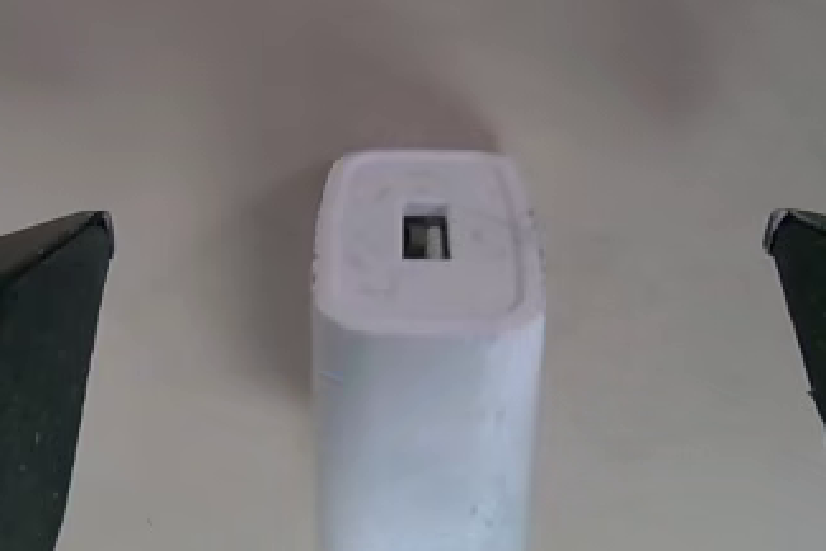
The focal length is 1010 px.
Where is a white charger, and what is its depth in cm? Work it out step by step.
Pixel: (423, 399)
Opposite edges: (316, 411), (537, 411)
Span in pixels = 537 - 316 = 221 px
Actual span ≈ 2.2 cm
Depth = focal length × actual span / span in pixels = 1010 × 2.2 / 221 = 10.1 cm
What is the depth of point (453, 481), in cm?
10.0
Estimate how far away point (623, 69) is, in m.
0.11
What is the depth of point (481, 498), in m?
0.10
